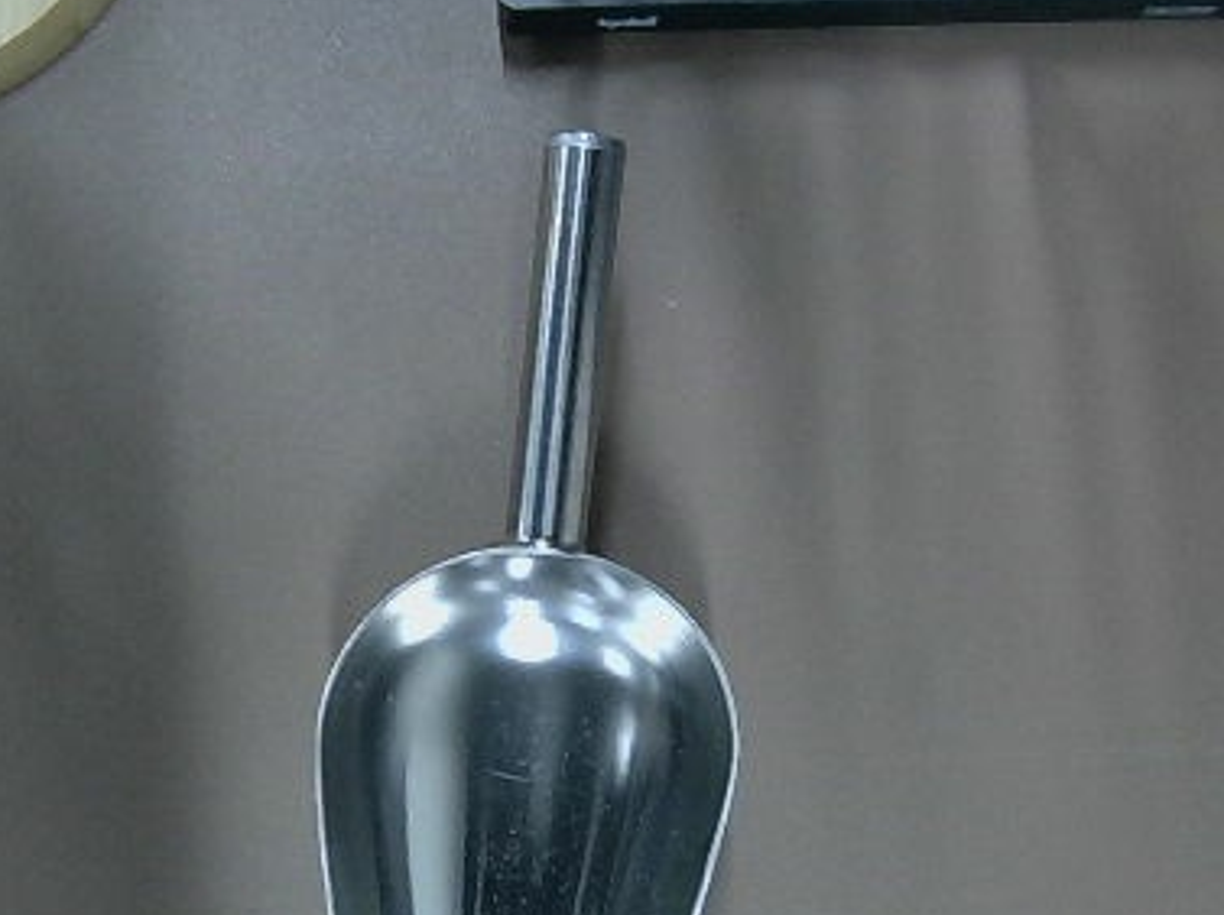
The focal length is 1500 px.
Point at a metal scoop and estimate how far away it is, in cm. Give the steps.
Position in the image: (527, 751)
Opposite edges: (362, 626), (696, 626)
Apparent span = 696 - 362 = 334 px
Real span ≈ 7.7 cm
Depth = focal length * real span / apparent span = 1500 * 7.7 / 334 = 34.6 cm
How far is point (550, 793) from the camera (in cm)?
35.6
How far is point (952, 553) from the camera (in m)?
0.393
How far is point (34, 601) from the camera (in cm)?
38.0
